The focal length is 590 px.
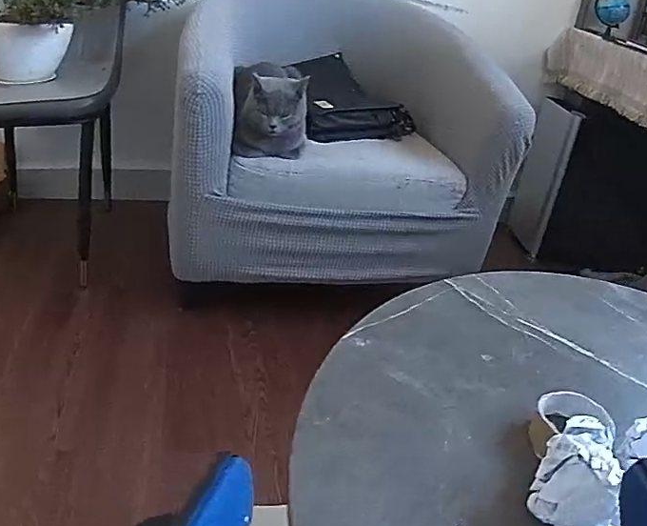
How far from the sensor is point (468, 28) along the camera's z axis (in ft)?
5.232

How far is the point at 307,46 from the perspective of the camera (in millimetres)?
1440

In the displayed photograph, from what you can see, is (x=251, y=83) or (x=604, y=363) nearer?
(x=604, y=363)

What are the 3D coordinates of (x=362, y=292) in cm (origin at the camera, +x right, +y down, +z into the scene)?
(9.6, 7.0, 142.2)

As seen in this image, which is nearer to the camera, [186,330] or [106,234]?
[186,330]

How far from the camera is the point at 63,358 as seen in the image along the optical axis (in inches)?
42.40

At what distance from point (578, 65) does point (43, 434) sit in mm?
1652

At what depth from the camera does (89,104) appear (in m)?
1.122

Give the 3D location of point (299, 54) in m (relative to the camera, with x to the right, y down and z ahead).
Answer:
(-0.076, -0.531, 1.437)

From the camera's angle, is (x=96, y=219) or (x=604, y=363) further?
(x=96, y=219)

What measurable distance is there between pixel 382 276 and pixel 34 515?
826mm

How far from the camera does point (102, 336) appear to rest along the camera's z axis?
3.767 ft

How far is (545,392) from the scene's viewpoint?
0.345 m

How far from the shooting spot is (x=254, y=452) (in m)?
0.938

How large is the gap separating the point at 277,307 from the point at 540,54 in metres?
1.124

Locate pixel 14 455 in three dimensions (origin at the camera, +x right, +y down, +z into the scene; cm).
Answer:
(-53.4, 30.4, 84.9)

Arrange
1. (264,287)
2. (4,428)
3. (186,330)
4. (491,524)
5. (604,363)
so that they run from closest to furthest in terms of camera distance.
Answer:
(491,524)
(604,363)
(4,428)
(186,330)
(264,287)

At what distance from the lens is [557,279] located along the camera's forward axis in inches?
19.01

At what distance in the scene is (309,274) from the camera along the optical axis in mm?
1199

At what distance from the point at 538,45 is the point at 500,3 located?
0.186m

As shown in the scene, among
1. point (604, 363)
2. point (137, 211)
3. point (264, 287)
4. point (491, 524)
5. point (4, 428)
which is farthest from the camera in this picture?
point (137, 211)

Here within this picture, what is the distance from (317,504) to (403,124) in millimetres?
1158

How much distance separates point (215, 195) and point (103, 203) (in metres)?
0.758
